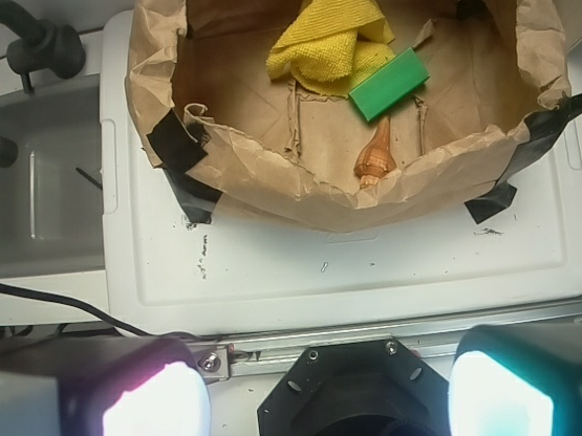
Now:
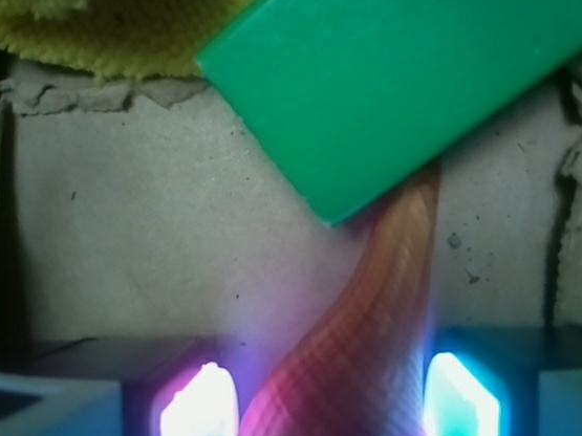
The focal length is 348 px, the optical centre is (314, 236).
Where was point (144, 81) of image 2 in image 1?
[330, 96]
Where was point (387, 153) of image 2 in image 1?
[378, 109]
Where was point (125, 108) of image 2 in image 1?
[325, 101]
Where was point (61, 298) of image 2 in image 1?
[309, 139]
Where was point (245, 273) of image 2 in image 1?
[349, 135]
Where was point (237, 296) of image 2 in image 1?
[347, 140]
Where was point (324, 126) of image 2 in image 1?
[368, 104]
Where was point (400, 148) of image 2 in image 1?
[380, 108]
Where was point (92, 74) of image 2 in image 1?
[319, 94]
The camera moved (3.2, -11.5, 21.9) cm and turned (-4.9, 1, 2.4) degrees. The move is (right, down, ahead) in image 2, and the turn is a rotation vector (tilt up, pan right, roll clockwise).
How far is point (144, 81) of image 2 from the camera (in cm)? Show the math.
In image 1: (330, 96)
Lens distortion: too large to triangulate
Depth ≈ 5.7 cm
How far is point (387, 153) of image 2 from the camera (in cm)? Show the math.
In image 1: (378, 109)
Lens distortion: small
Without the rotation = (378, 109) rotated by (4.9, -1, -2.4) degrees = (368, 72)
Shift in y = 72 − 153 = -81 px
Pixels from centre = 72 − 236 = -164 px
Depth = (focal length × move down − pixels from centre × move ahead) / shift = (348 × (-11.5) − (-164) × 21.9) / (-81) = (-4002 − (-3591.6)) / (-81) = -410.4 / (-81) = 5.1 cm
